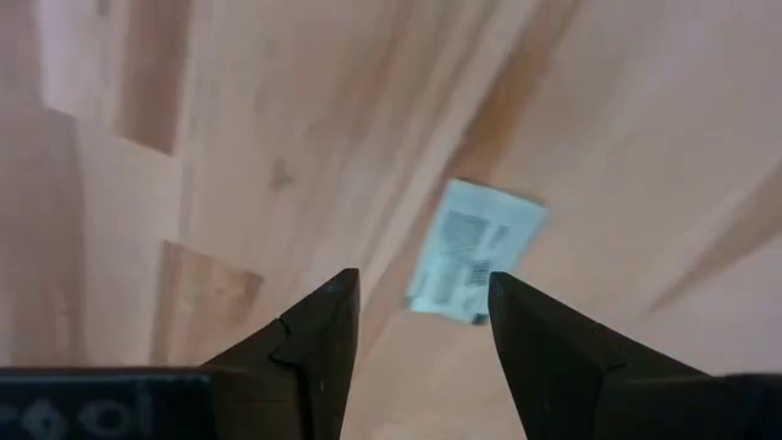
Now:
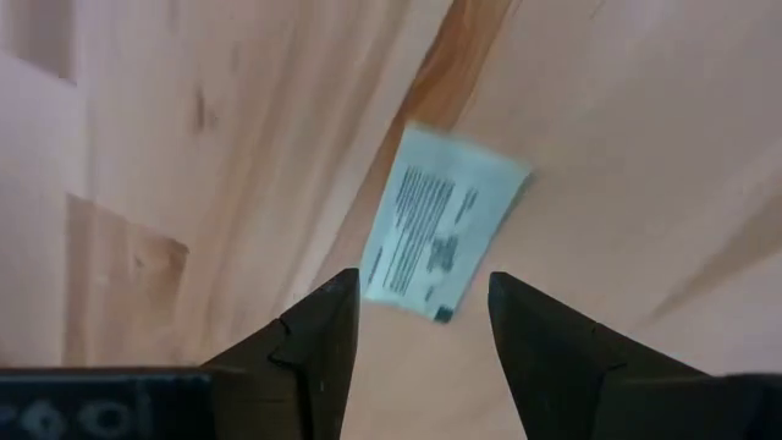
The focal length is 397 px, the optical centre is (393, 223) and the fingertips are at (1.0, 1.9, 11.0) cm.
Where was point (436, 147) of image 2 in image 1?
[474, 195]
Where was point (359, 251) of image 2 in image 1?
[409, 274]
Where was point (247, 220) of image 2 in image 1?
[314, 255]
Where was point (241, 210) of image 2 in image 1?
[309, 248]
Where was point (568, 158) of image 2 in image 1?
[582, 198]
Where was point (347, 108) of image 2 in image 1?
[401, 168]
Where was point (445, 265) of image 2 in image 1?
[480, 281]
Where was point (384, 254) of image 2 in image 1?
[430, 276]
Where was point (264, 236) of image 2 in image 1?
[328, 267]
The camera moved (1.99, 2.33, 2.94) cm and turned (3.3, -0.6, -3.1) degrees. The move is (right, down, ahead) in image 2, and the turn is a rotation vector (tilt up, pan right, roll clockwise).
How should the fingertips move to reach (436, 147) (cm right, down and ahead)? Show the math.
Same point in image 1: (474, 195)
Lens distortion: small
With the camera's turn undone = (474, 195) rotated by (-3.3, 0.6, 3.1) degrees = (479, 222)
Disparity in y = 222 - 147 = 75 px
Pixels from centre = 222 - 223 = -1 px
Depth = (focal length * move down - pixels from centre * move ahead) / disparity = (397 * 2.33 - (-1) * 2.94) / 75 = (925.01 - (-2.94)) / 75 = 927.95 / 75 = 12.4 cm
Right of the camera = (x - centre x) * depth / focal length = (436 - 393) * 12.4 / 397 = 1.3 cm
Down from the camera = (y - centre y) * depth / focal length = (147 - 223) * 12.4 / 397 = -2.4 cm
Offset = (right, down, depth) - fingertips = (1.3, -2.4, 12.4) - (1.0, 1.9, 11.0) = (0.3, -4.3, 1.4) cm
Between the fingers? no
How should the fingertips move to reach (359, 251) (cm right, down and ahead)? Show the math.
Same point in image 1: (409, 274)
Lens distortion: small
With the camera's turn undone = (409, 274) rotated by (-3.3, 0.6, 3.1) degrees = (410, 298)
Disparity in x = 410 - 359 = 51 px
Pixels from centre = 410 - 393 = 17 px
Depth = (focal length * move right - pixels from centre * move ahead) / disparity = (397 * 1.99 - 17 * 2.94) / 51 = (790.03 - 49.98) / 51 = 740.05 / 51 = 14.5 cm
Right of the camera = (x - centre x) * depth / focal length = (359 - 393) * 14.5 / 397 = -1.2 cm
Down from the camera = (y - centre y) * depth / focal length = (251 - 223) * 14.5 / 397 = 1.0 cm
Offset = (right, down, depth) - fingertips = (-1.2, 1.0, 14.5) - (1.0, 1.9, 11.0) = (-2.2, -0.9, 3.5) cm
Between the fingers? no
